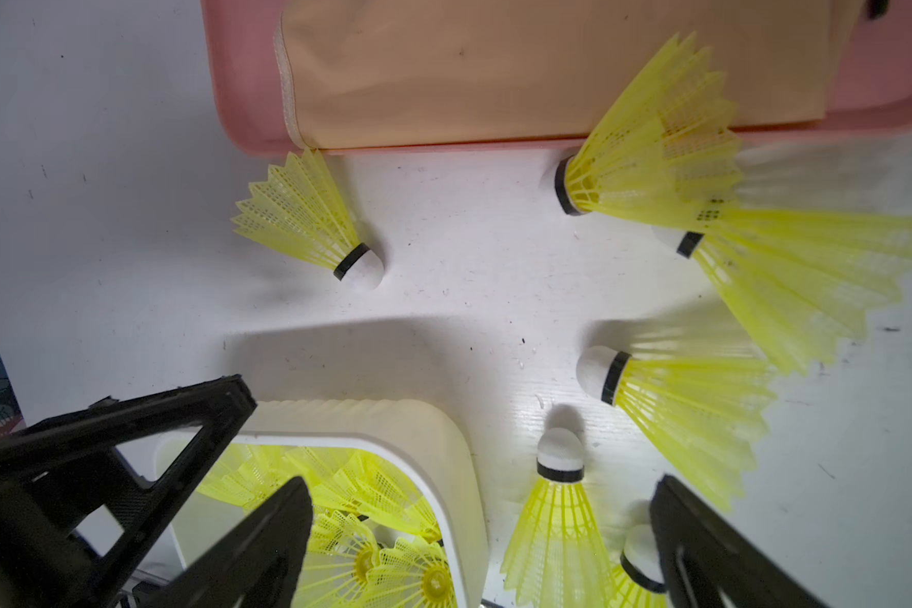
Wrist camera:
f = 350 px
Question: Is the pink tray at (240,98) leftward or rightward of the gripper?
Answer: Easy: left.

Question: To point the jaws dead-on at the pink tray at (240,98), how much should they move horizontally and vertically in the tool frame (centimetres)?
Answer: It's 16.2 cm to the left and 9.6 cm up in the gripper's frame.

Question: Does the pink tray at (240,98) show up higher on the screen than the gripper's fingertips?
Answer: Yes.

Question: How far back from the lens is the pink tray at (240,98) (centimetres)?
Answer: 23.4 cm, roughly.

